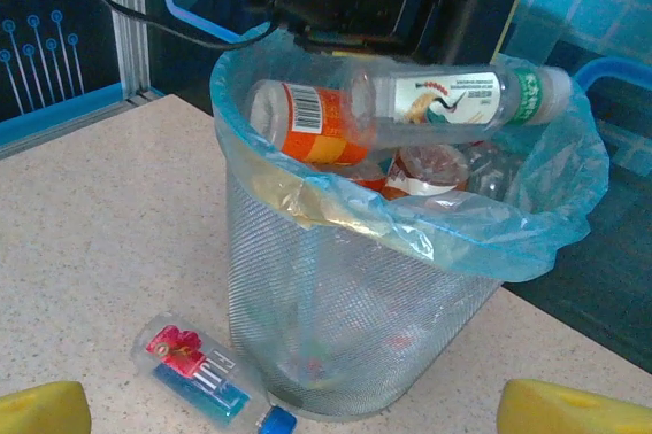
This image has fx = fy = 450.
Prompt: In photo terms, if a rope tied to the light-blue bag seen at (514, 231) is pulled rightwards, does the light-blue bag seen at (514, 231) move away from the centre or toward the centre?
Response: away from the centre

Prompt: Splitting the photo down the middle, which half would be safe to throw away if the part of the light-blue bag seen at (514, 231) is needed, right or left?
Response: left

